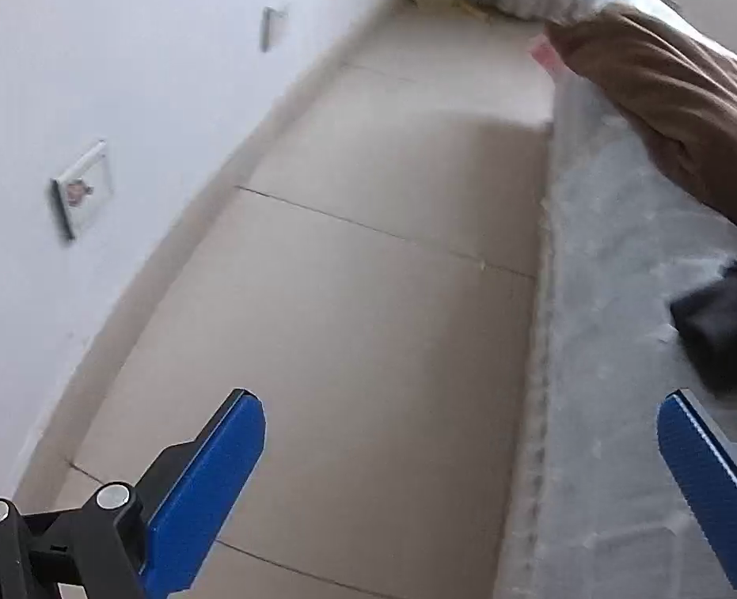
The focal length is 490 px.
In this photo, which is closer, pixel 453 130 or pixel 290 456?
pixel 290 456

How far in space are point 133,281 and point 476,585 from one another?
1.984 ft

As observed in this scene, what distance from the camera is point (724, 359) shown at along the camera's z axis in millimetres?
220

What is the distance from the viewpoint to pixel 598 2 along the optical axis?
738 millimetres

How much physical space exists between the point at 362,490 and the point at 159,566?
585 millimetres

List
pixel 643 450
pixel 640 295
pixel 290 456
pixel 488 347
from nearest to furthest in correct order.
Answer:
pixel 643 450 < pixel 640 295 < pixel 290 456 < pixel 488 347

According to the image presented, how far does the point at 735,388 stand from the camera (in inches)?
9.27

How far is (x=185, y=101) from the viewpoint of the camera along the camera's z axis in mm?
604

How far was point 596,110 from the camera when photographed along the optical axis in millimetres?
554

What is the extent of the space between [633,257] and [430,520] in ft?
1.395

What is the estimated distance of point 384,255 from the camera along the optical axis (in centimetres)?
85.1

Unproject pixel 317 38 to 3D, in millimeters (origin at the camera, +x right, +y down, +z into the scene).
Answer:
(-134, -570, 970)

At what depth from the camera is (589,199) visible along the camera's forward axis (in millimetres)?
484

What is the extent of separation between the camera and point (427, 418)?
686 millimetres

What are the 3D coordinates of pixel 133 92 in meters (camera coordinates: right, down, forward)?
(-0.287, -0.230, 0.488)

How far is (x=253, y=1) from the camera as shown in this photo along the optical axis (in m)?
0.660

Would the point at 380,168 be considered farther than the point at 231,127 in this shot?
Yes

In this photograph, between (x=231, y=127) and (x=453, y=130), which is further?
(x=453, y=130)

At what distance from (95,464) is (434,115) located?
1032 millimetres

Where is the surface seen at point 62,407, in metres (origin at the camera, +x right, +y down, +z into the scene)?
(-0.388, 0.139, 0.513)

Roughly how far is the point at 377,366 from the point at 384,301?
121 millimetres

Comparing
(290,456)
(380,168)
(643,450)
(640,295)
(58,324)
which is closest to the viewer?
(643,450)

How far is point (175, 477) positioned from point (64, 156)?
18.27 inches
